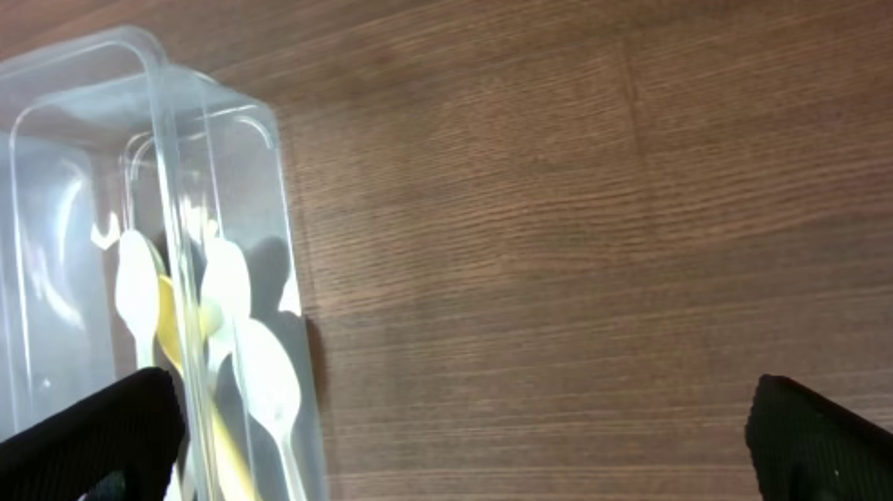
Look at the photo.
How should the jaws travel relative to themselves to get to the yellow spoon seen at x=236, y=469? Answer: Left 12.2 centimeters; down 19.8 centimeters; forward 14.9 centimeters
Tell me which way, left or right, the TCP should go for the white spoon seen at x=269, y=383. Answer: Left
how far is the white spoon seen at x=269, y=383 in front of gripper along the direction its pointing Answer: 16.3 centimeters
